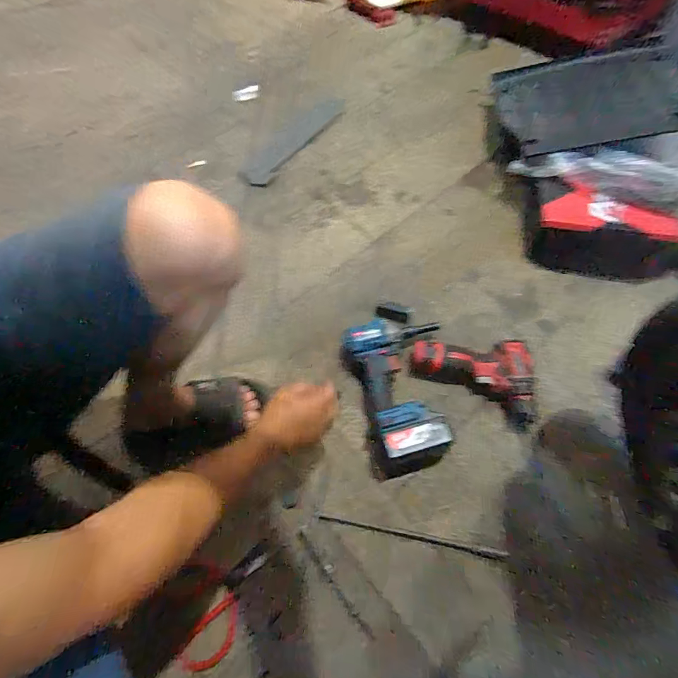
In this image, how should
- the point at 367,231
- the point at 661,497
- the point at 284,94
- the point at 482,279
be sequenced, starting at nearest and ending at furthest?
the point at 661,497 → the point at 482,279 → the point at 367,231 → the point at 284,94

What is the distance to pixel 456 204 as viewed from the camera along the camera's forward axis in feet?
2.910

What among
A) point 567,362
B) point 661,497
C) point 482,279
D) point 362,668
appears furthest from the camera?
point 482,279

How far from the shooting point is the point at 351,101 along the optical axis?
1.125 meters

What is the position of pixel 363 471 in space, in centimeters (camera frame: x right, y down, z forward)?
(4.0, 21.4, 62.3)

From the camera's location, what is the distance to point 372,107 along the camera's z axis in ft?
3.627

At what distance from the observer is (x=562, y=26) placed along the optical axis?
1218 millimetres

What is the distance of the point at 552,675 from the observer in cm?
46.7

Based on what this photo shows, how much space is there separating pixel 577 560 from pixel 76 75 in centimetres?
166.3

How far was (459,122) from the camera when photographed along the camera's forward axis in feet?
3.397

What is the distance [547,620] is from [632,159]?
80.7cm

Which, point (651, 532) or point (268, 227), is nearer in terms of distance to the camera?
point (651, 532)

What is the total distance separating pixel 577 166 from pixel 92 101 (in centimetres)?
131.5

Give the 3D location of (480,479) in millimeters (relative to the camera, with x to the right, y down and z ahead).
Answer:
(221, 220, 608)

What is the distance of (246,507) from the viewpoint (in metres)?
0.595

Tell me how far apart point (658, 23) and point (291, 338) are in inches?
54.92

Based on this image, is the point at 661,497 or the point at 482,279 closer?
the point at 661,497

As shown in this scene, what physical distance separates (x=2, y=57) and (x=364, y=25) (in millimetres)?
1103

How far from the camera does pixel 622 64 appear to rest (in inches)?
35.55

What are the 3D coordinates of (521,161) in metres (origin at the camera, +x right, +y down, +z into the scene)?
(0.392, -0.381, 0.833)

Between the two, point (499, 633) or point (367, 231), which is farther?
point (367, 231)

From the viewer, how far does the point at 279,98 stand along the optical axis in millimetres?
1223

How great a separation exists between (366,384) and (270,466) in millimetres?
210
